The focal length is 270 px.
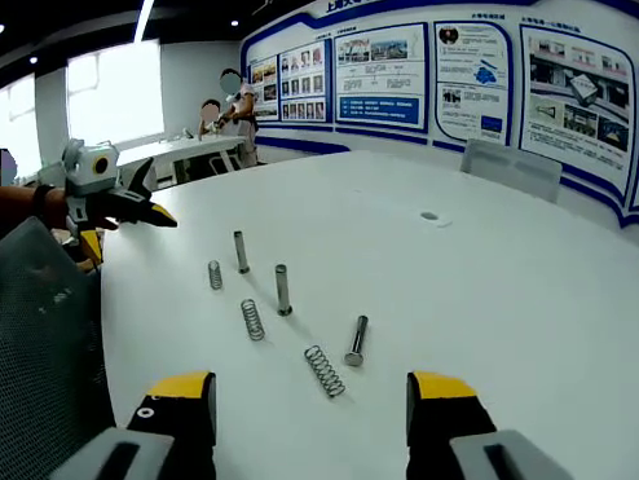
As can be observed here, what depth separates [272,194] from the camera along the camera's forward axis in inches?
26.29

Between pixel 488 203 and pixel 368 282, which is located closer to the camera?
pixel 368 282

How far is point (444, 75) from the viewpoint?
5.920 feet

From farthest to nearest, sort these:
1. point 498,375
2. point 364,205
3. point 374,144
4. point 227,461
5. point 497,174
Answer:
point 374,144, point 497,174, point 364,205, point 498,375, point 227,461

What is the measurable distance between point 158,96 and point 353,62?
3257 millimetres

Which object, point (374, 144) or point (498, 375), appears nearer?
point (498, 375)

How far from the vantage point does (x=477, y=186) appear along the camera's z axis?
0.80 m

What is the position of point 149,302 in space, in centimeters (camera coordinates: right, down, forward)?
(-21.9, 7.9, 29.6)

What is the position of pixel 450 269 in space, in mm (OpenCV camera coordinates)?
(192, 42, 364)

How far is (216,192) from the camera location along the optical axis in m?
0.71

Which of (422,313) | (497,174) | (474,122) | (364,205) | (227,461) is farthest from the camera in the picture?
(474,122)

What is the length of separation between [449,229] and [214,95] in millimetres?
4950

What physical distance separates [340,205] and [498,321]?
1.351ft

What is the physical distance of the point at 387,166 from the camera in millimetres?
994

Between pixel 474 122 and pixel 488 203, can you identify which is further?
pixel 474 122

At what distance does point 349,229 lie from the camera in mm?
481

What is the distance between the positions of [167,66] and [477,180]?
190.52 inches

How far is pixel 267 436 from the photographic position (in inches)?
6.40

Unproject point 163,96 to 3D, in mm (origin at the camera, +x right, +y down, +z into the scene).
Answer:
(-2595, -2440, 3572)

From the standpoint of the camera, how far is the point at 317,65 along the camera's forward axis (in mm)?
2870

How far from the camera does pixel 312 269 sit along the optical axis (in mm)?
370

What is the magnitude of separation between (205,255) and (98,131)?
4.64 meters

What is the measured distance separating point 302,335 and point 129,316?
0.22m
